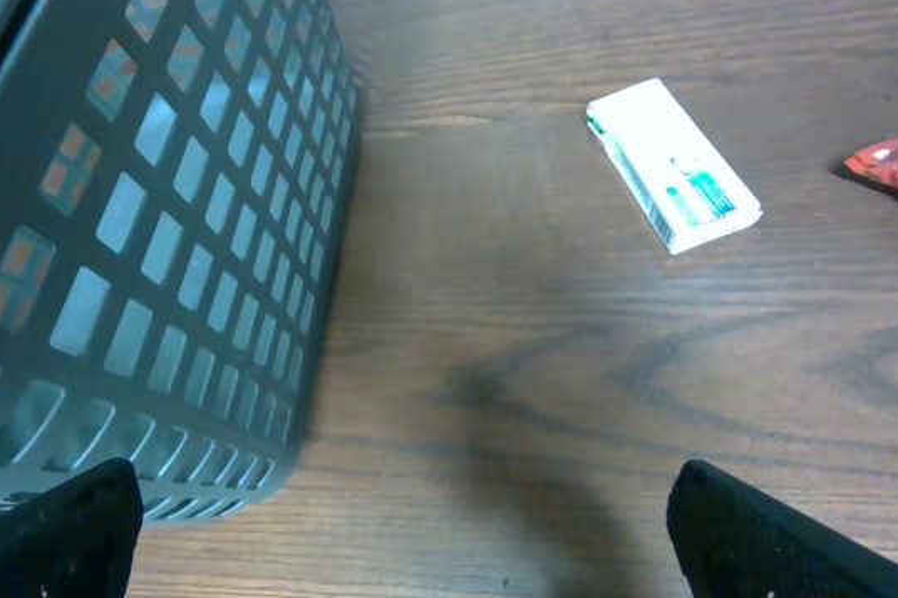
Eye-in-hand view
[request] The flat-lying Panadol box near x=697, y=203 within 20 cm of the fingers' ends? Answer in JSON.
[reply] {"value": false}
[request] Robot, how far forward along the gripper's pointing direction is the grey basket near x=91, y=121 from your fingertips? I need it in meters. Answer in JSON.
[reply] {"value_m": 0.094}
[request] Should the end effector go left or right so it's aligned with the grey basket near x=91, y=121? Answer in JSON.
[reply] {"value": "left"}
